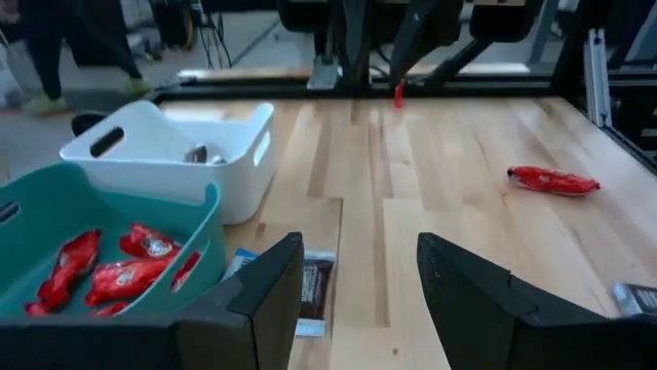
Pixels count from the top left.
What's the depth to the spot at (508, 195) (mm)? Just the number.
368
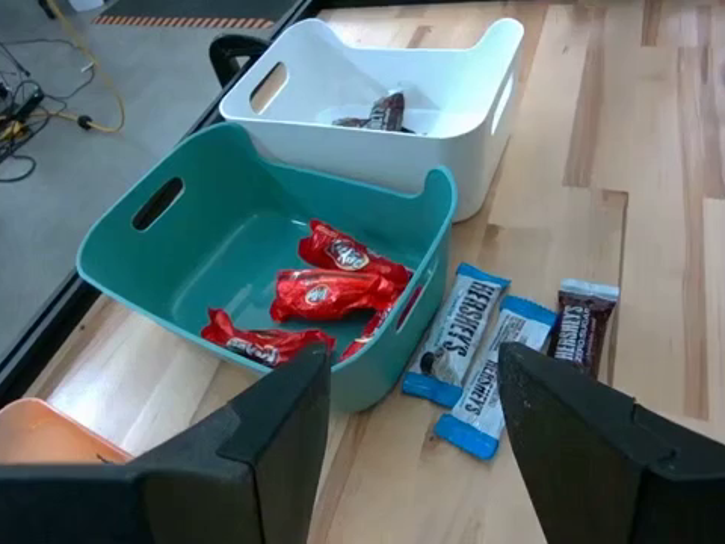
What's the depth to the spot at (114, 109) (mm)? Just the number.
2402
